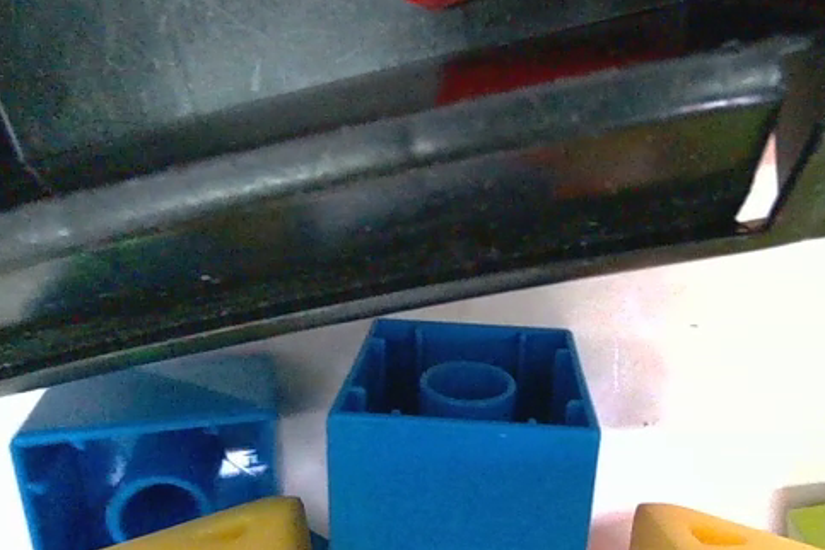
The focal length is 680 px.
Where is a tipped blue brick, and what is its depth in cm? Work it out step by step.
Pixel: (458, 506)
Edge pixels: (328, 494), (589, 508)
Size in the image = √((589 - 328)² + (508 - 494)²) = 261 px
Physical size ≈ 3.1 cm
Depth = focal length · physical size / size in the image = 680 · 3.1 / 261 = 8.1 cm
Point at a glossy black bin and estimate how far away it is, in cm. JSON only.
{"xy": [356, 198], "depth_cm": 5.5}
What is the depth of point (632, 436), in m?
0.112
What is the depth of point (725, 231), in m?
0.063
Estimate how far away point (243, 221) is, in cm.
5.6
